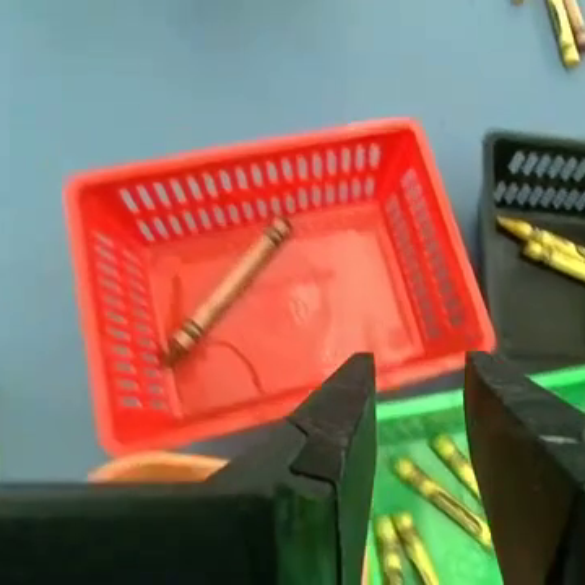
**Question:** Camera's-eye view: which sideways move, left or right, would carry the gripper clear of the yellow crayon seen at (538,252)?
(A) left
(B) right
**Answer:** A

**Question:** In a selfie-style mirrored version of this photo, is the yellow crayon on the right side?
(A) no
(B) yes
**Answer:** A

